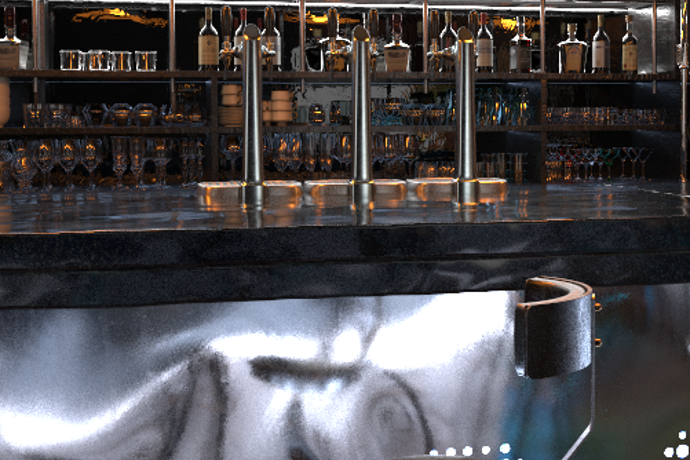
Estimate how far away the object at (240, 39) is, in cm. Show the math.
Opposite edges: (242, 7), (240, 69)
True span ≈ 28.2 cm
Span in the image = √((242 − 240)² + (69 − 7)²) = 62 px
Focal length ≈ 1220 px
Depth = focal length × true span ÷ span in the image = 1220 × 28.2 ÷ 62 = 554.9 cm
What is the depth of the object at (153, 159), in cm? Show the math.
Opposite edges: (159, 141), (154, 182)
True span ≈ 18.6 cm
Span in the image = √((159 − 154)² + (182 − 141)²) = 41 px
Depth = focal length × true span ÷ span in the image = 1220 × 18.6 ÷ 41 = 553.5 cm
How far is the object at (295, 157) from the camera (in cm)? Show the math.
Opposite edges: (296, 133), (297, 176)
True span ≈ 19.2 cm
Span in the image = √((297 − 296)² + (176 − 133)²) = 43 px
Depth = focal length × true span ÷ span in the image = 1220 × 19.2 ÷ 43 = 544.7 cm
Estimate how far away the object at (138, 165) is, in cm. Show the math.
Opposite edges: (138, 137), (137, 187)
True span ≈ 21.8 cm
Span in the image = √((138 − 137)² + (187 − 137)²) = 50 px
Depth = focal length × true span ÷ span in the image = 1220 × 21.8 ÷ 50 = 531.9 cm
